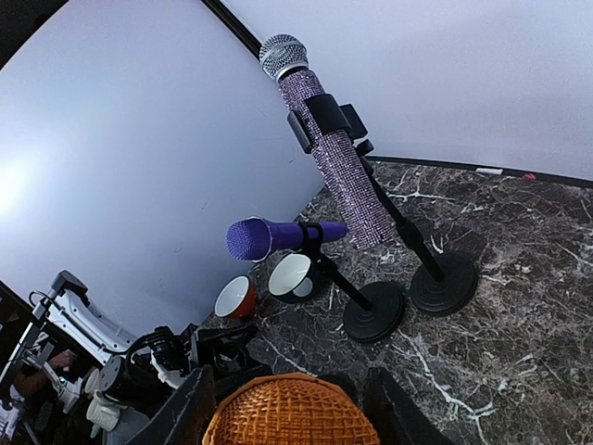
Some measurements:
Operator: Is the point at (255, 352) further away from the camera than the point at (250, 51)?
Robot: No.
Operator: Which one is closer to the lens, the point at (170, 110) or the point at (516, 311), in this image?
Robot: point at (516, 311)
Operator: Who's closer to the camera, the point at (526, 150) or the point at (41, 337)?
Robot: point at (526, 150)
